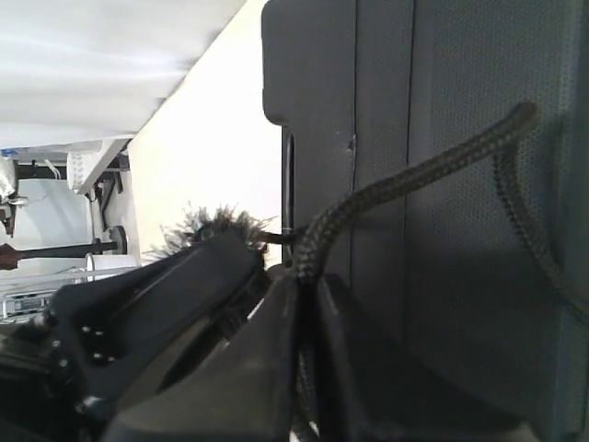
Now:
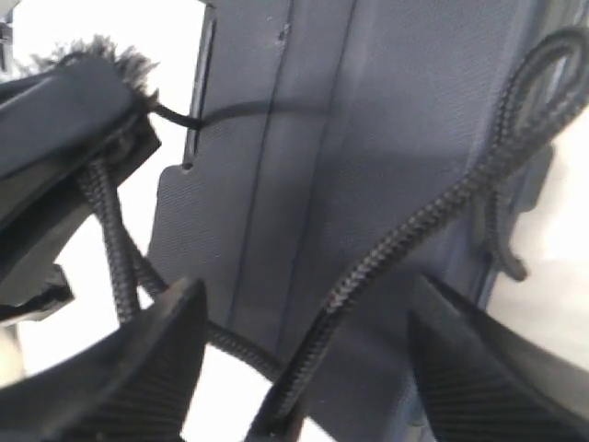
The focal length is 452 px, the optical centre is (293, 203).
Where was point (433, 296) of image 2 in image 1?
on the gripper
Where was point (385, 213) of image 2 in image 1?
[476, 298]
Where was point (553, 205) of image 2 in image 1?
out of view
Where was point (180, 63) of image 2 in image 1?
[267, 169]
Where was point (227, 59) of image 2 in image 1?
[307, 169]
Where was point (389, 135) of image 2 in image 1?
[466, 224]
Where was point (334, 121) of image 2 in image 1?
[411, 215]
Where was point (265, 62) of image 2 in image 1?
[340, 169]
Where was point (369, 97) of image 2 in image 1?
[439, 191]
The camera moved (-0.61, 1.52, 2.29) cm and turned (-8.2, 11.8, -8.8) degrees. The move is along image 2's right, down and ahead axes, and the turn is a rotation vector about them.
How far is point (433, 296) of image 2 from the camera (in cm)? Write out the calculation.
In image 1: it moves with the camera, so can't triangulate
Estimated depth ≈ 10.1 cm
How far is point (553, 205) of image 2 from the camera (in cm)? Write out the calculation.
In image 1: out of view, so can't triangulate
Estimated depth ≈ 20.2 cm
